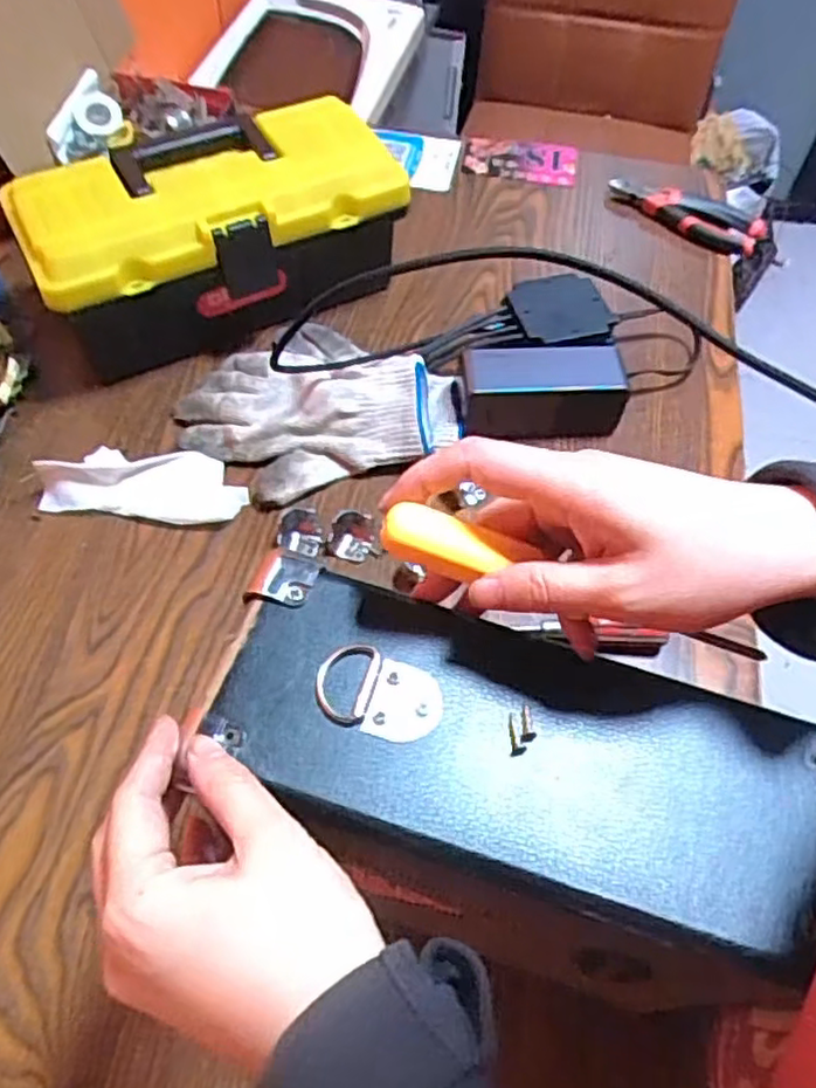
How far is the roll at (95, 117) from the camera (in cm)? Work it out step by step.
Edges: (72, 114), (122, 114)
True size ≈ 4.8 cm
Apparent size = 122 − 72 = 50 px
Focal length ≈ 790 px
Depth = focal length × true size / apparent size = 790 × 4.8 / 50 = 75.8 cm
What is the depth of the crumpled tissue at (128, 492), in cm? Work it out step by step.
Edges: (39, 481), (249, 492)
True size ≈ 15.4 cm
Apparent size = √((249 − 39)² + (492 − 481)²) = 210 px
Depth = focal length × true size / apparent size = 790 × 15.4 / 210 = 57.9 cm
